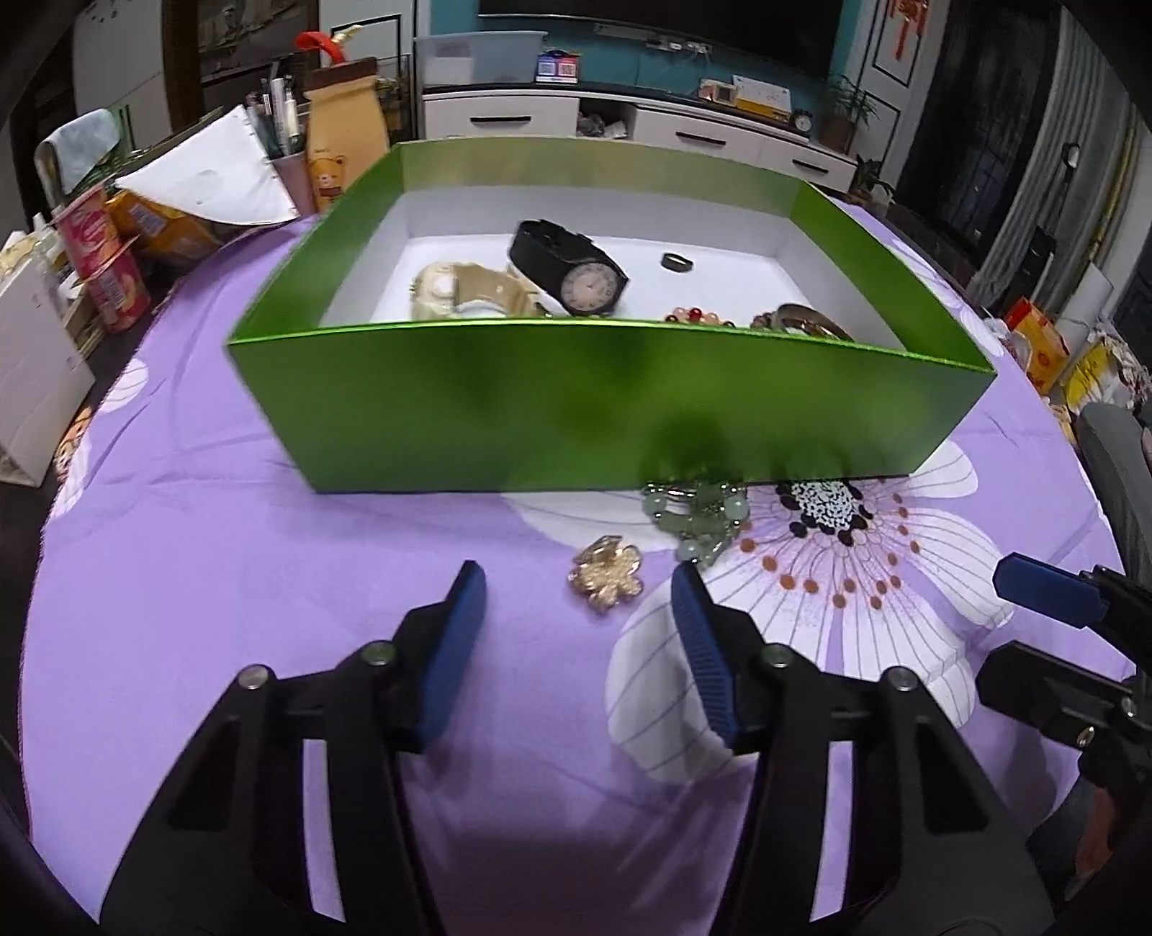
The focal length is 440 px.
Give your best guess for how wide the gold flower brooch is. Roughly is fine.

Roughly 2 cm.

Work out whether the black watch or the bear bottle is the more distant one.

The bear bottle.

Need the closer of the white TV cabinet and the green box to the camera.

The green box.

